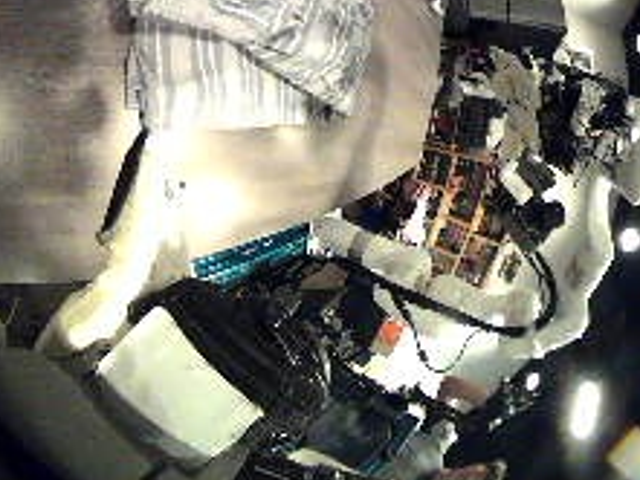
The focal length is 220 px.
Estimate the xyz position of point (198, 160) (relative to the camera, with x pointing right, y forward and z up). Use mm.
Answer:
(-143, 221, 85)

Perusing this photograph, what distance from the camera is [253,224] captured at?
1.120 ft

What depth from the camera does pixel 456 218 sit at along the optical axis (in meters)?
2.200

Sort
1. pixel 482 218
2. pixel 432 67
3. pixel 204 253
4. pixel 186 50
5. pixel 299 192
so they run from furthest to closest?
pixel 482 218
pixel 432 67
pixel 299 192
pixel 204 253
pixel 186 50

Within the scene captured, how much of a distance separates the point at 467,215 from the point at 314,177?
8.372 ft

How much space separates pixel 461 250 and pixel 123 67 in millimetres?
2790

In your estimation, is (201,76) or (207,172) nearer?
(201,76)

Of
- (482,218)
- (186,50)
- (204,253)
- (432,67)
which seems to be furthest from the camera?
(482,218)

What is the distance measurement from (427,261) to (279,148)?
0.420 metres

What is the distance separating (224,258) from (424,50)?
923mm

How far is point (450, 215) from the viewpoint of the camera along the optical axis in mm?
2252

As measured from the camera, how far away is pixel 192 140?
20.3 centimetres

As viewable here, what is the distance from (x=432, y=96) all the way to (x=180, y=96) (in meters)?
1.038

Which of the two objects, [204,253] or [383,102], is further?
[383,102]

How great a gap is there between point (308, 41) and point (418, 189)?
1.868 metres

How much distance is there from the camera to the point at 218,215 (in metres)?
0.283

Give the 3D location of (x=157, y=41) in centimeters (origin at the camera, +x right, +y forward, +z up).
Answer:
(-14.3, 10.3, 15.7)

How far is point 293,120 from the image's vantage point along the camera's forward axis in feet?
0.933

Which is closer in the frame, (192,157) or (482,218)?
(192,157)

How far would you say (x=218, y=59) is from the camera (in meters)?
0.154

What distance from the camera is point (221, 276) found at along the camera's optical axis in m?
0.461

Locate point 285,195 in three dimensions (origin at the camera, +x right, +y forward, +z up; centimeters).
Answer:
(-5.8, 36.3, 7.4)

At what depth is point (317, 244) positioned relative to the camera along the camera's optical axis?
2.218 ft
